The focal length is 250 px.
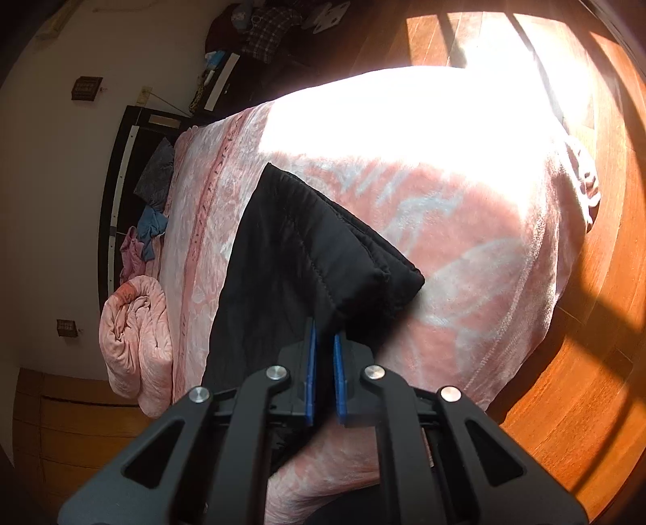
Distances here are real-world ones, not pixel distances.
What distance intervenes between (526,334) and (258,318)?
269mm

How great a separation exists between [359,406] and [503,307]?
4.24 inches

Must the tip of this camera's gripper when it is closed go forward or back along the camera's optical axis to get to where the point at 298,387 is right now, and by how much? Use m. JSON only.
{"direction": "back", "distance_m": 0.056}

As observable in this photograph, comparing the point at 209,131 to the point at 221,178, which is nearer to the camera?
the point at 221,178

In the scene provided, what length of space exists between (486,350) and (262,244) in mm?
203

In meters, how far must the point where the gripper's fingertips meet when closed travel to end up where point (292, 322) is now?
0.056

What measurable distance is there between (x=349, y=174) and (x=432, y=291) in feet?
0.374

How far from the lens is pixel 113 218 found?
1423 mm

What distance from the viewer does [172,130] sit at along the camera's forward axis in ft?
4.614

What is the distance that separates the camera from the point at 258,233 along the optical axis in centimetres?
23.6

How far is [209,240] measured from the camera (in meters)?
0.467

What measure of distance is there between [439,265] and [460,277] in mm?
14

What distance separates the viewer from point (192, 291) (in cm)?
53.4

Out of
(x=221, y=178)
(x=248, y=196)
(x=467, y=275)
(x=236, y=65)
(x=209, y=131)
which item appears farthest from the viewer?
(x=236, y=65)

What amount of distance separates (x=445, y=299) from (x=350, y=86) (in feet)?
0.778

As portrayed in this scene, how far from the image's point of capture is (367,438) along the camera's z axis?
148mm

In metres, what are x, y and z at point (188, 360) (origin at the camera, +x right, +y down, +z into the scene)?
(-0.371, 0.262, 0.567)

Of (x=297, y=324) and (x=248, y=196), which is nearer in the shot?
(x=297, y=324)

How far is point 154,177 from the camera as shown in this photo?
133.7cm

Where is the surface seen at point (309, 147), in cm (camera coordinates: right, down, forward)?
(-1.5, -12.7, 24.6)

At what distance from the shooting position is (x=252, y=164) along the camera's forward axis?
35.4 centimetres

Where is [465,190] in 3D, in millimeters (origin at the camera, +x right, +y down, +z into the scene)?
(81, -42, 121)

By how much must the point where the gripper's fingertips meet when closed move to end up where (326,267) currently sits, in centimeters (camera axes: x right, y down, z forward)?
(0.0, -3.5, 2.0)

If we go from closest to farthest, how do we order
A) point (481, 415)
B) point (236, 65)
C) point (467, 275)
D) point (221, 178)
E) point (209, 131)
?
1. point (481, 415)
2. point (467, 275)
3. point (221, 178)
4. point (209, 131)
5. point (236, 65)

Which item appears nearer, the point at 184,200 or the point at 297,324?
the point at 297,324

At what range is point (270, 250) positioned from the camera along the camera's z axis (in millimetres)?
216

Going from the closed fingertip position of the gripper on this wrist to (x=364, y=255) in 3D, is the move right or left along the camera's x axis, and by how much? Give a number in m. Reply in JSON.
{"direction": "right", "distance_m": 0.021}
